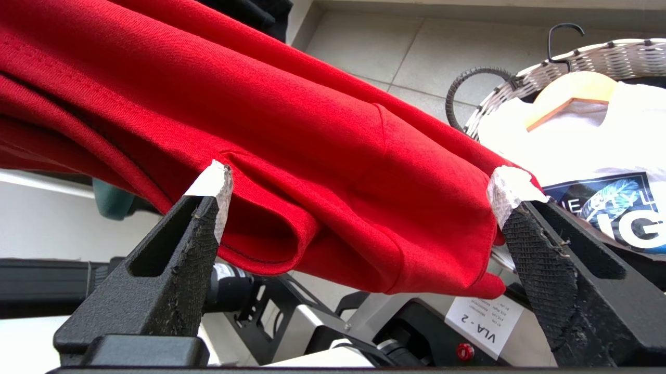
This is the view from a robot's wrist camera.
Question: Report the depth value at the basket near (521, 78). Roughly is fine. Reply in plain English.
Answer: About 0.56 m.

Question: the depth at the white printed shirt near (572, 156)? Roughly is fine. Reply in plain English.
Answer: That's 0.47 m.

Question: How far is the basket near (521, 78) to the white printed shirt near (572, 156)? Roughly is fine. Reply in plain English.
Answer: Estimated: 0.17 m.

Question: nearer the camera? the surface at (433, 106) or the surface at (578, 80)
Reply in plain English.
Answer: The surface at (578, 80) sits closer.

